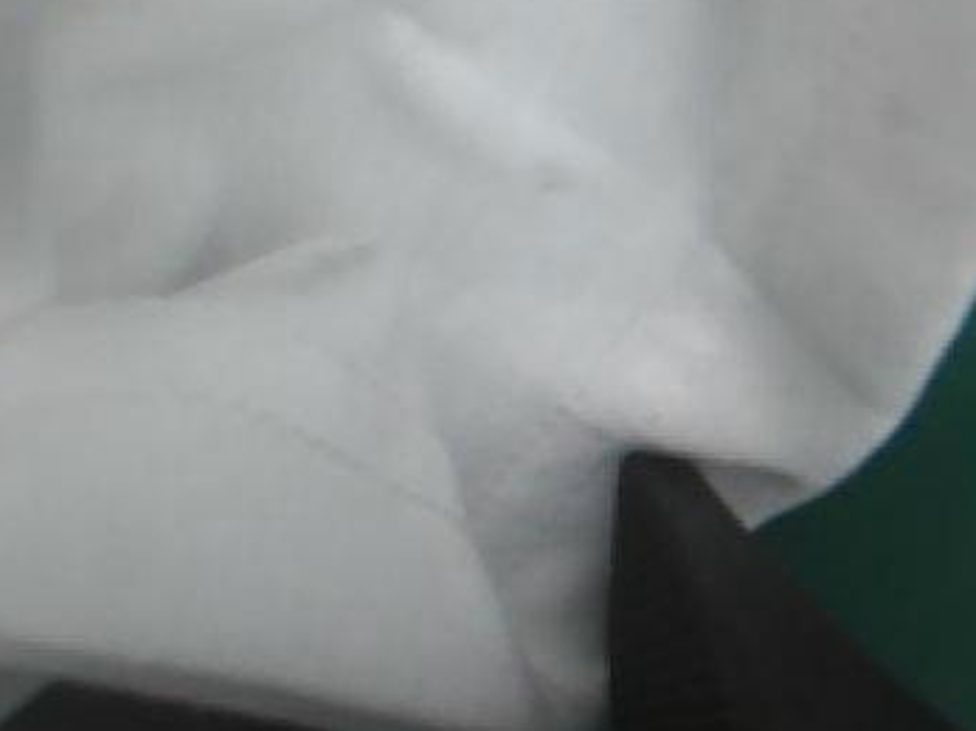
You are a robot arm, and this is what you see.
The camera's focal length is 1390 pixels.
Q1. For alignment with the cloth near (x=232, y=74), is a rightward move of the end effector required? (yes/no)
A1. no

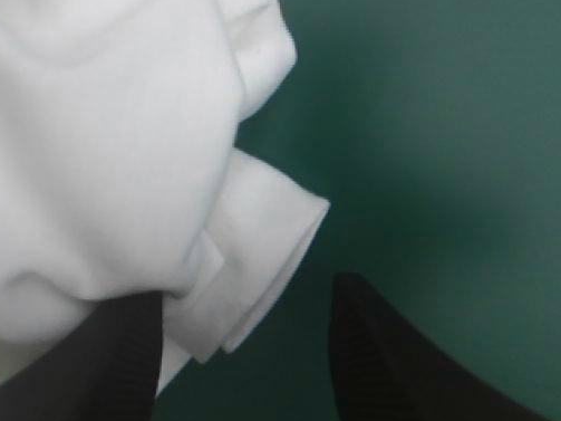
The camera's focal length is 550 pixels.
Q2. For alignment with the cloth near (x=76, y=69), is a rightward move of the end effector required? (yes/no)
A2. no

